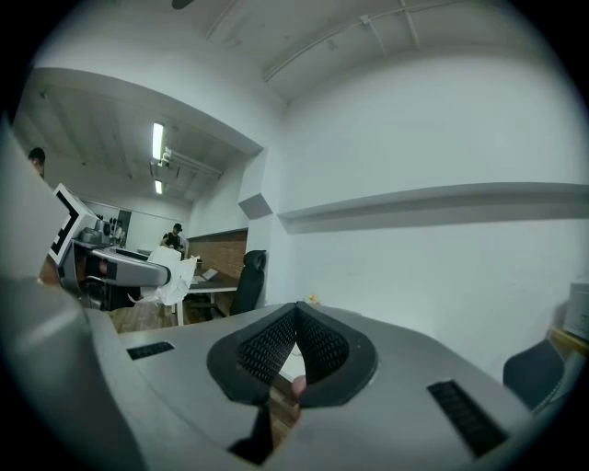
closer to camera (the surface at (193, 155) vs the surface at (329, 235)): surface at (329, 235)
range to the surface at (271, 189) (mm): 1140
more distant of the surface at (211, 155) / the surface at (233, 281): surface at (211, 155)
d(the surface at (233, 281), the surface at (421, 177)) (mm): 1994
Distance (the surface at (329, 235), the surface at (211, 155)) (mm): 3126
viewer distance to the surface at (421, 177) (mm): 508
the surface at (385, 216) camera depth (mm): 753
